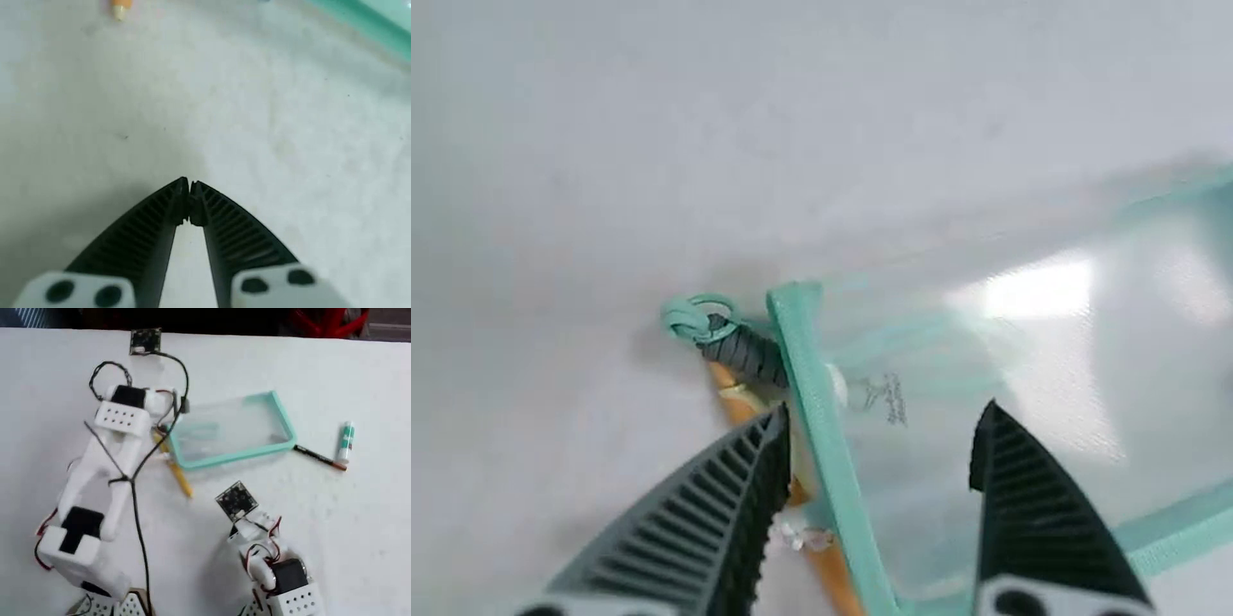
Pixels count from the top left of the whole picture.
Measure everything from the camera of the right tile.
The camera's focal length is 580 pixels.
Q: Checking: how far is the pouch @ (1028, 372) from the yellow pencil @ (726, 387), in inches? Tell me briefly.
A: A straight line from the pouch @ (1028, 372) to the yellow pencil @ (726, 387) would be 5 in long.
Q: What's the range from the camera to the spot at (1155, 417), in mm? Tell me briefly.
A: Seen from the camera, the spot at (1155, 417) lies at a depth of 233 mm.
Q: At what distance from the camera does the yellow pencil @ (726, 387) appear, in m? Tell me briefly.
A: The camera is separated from the yellow pencil @ (726, 387) by 0.21 m.
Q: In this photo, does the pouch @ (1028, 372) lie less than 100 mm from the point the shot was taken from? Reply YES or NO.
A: NO.
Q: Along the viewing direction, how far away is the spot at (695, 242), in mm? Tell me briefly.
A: Measured from the camera, the spot at (695, 242) is 224 mm away.
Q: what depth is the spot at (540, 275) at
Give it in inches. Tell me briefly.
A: The estimated depth of the spot at (540, 275) from the camera is 9 in.
